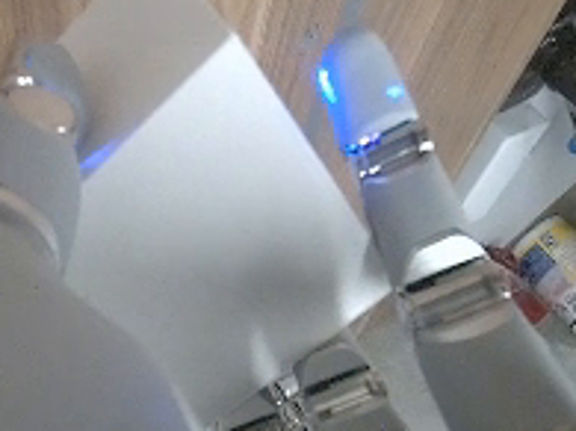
how much further back is the point at (536, 287) compared to the white cube at (193, 196)
(in centimeters) Use a full sentence.
=> Relative to the white cube at (193, 196), the point at (536, 287) is further back by 113.9 centimetres.
Which sits in front relative to the camera, the point at (559, 219) or the point at (279, 7)? Use a full sentence.
=> Checking the point at (559, 219) against the point at (279, 7), the one with less depth is the point at (279, 7).
I'd like to know how much farther the point at (556, 107) is than the point at (276, 16) from where the camera is. (in centimeters) Use a full sentence.
=> Compared with the point at (276, 16), the point at (556, 107) is farther from the lens by 37.0 centimetres.
Estimate the distance between the camera and the point at (480, 7). (in centimeters) Use a full sentence.
=> From where the picture was taken, the point at (480, 7) is about 59.6 centimetres away.
Could you estimate how far the point at (571, 287) is from the camera (centimeters)? Use a full sentence.
=> By my estimate, the point at (571, 287) is 123.1 centimetres from the camera.
What is the true 3D distance from the white cube at (193, 196) to the point at (480, 7) (centimeters)? Use a full sentence.
=> The white cube at (193, 196) and the point at (480, 7) are 50.9 centimetres apart.
How far are the point at (276, 16) and the point at (556, 107) from each other (centimeters)? Use a full sentence.
=> A straight line from the point at (276, 16) to the point at (556, 107) would be 46.6 centimetres long.
